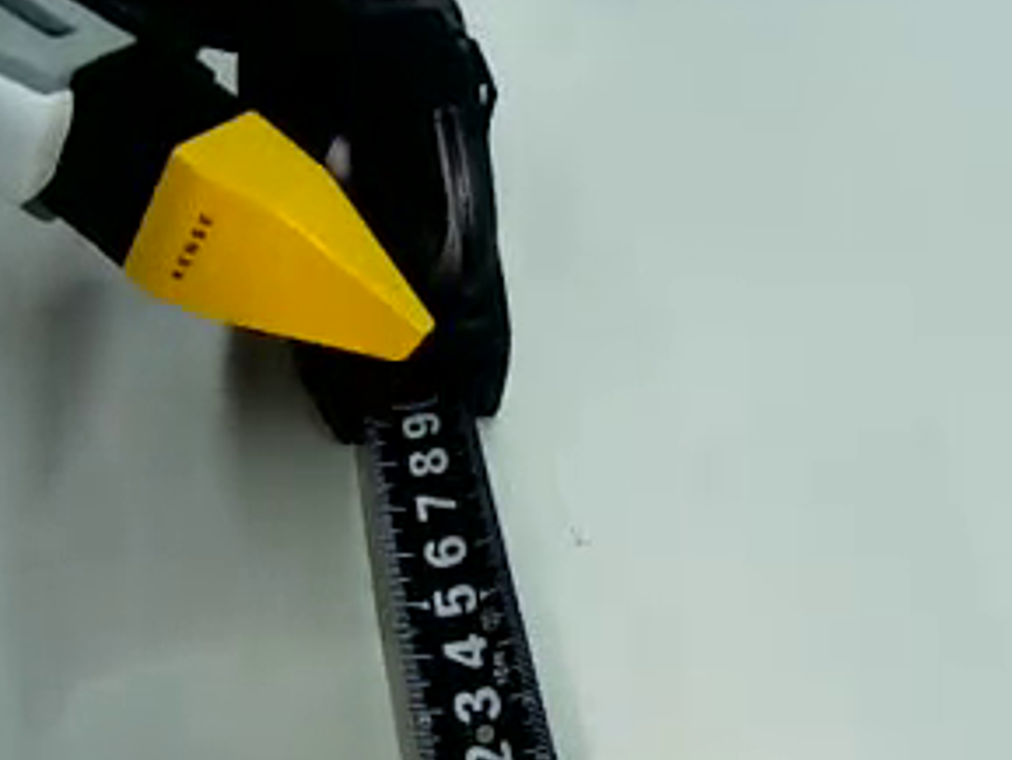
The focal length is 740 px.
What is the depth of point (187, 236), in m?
0.10
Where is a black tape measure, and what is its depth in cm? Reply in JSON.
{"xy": [481, 751], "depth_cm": 11.9}
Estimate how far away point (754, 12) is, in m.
0.27
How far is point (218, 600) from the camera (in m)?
0.15
